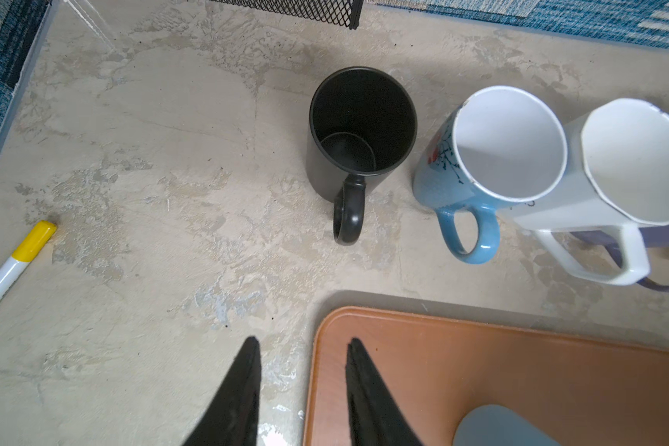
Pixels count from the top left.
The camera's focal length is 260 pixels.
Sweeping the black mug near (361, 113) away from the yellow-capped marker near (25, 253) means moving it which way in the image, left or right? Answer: right
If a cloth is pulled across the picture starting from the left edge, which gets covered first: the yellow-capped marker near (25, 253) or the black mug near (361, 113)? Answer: the yellow-capped marker
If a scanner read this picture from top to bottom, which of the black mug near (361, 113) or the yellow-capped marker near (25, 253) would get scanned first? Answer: the black mug
